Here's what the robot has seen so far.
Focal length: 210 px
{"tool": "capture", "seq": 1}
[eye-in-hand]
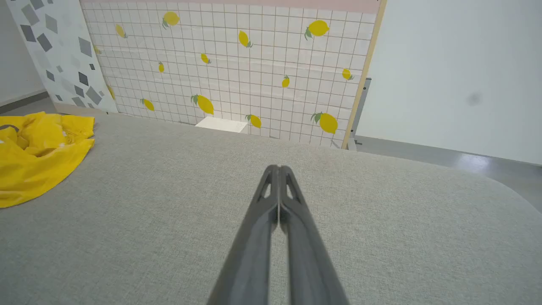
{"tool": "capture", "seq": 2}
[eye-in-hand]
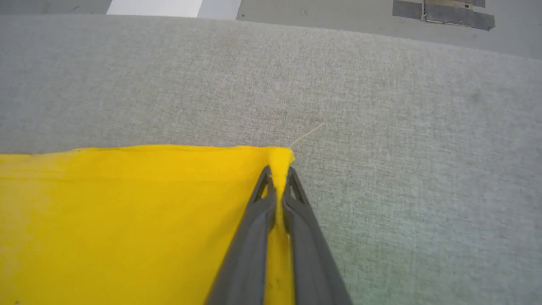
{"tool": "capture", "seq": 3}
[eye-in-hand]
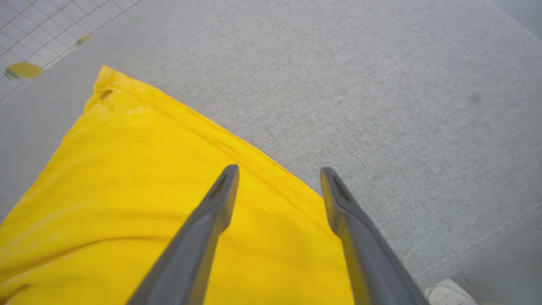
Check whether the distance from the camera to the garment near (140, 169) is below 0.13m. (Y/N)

N

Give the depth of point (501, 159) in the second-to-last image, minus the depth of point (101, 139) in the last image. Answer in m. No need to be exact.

-0.11m

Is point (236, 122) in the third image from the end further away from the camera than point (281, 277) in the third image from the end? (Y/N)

Y

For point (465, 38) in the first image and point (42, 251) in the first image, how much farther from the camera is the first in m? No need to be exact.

0.55m

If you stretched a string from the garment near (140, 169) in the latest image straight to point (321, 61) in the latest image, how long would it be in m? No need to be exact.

0.20m

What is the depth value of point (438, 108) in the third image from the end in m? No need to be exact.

0.92m

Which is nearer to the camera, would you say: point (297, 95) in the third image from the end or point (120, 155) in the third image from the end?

Point (120, 155) in the third image from the end

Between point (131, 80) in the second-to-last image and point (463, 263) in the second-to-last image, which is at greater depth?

Point (131, 80) in the second-to-last image

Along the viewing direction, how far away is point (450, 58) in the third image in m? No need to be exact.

0.17m

